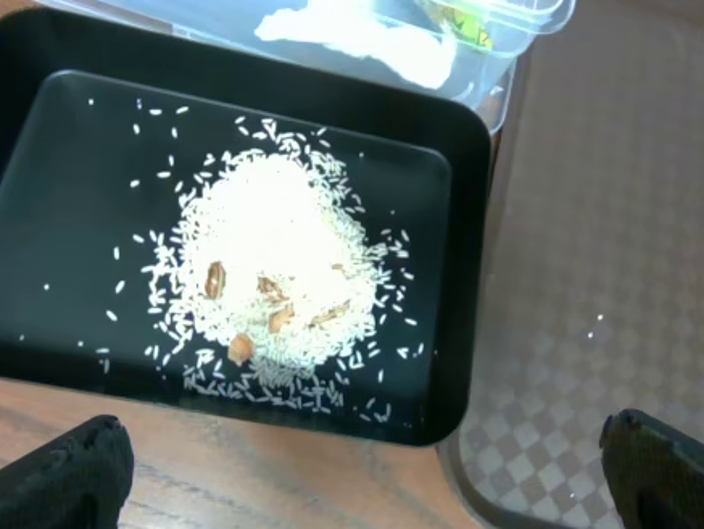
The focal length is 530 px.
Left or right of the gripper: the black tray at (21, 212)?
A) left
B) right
A
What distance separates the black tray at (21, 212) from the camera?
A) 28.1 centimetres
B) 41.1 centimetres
A
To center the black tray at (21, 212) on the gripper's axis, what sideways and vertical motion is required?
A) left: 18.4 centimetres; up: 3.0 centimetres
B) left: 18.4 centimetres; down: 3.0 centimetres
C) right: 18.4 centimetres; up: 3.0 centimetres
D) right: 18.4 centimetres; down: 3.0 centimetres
B
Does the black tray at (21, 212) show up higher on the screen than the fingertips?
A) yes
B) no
A
